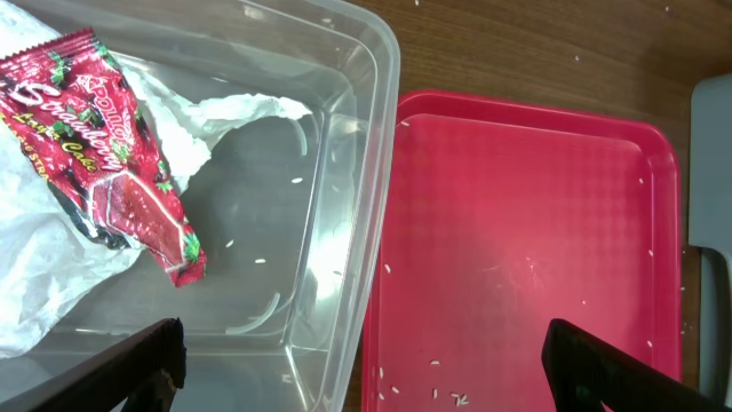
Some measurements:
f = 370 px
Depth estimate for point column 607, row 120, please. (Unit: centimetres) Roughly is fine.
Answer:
32 cm
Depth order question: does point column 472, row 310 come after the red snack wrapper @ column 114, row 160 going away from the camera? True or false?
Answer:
true
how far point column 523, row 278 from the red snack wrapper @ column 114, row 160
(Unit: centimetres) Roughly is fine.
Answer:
29 cm
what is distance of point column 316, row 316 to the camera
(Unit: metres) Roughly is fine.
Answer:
0.25 m
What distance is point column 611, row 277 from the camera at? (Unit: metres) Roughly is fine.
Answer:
0.33 m
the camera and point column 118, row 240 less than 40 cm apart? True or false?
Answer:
true
